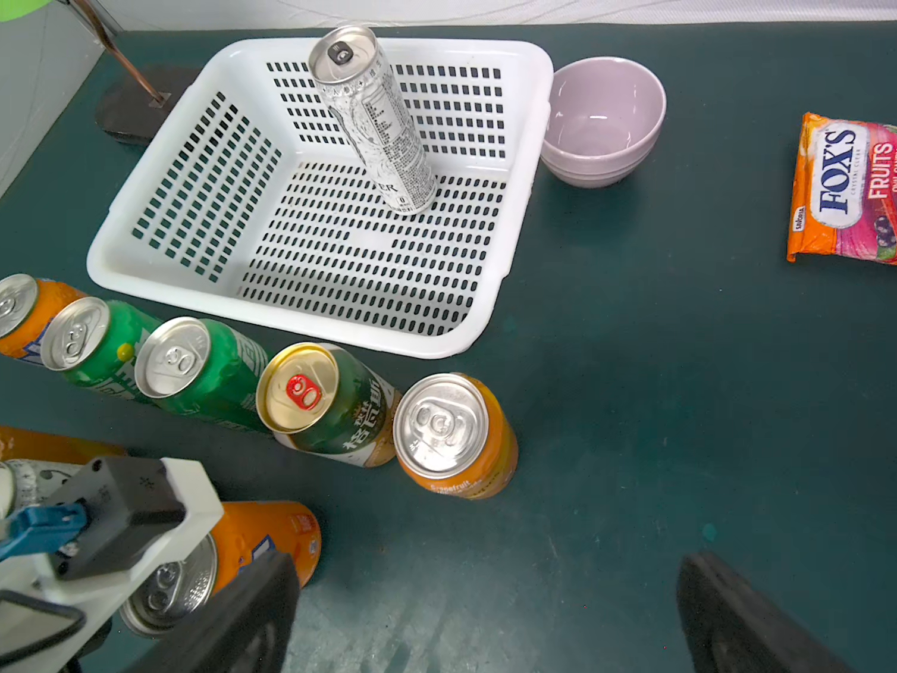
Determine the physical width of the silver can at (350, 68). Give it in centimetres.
My estimate is 5.4 cm.
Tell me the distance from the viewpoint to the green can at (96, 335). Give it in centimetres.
Close to 29.0 cm.
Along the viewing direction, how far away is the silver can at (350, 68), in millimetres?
About 292 mm.
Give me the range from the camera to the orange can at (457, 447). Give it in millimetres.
I'd estimate 217 mm.
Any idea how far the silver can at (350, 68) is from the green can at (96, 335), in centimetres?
roughly 25.9 cm
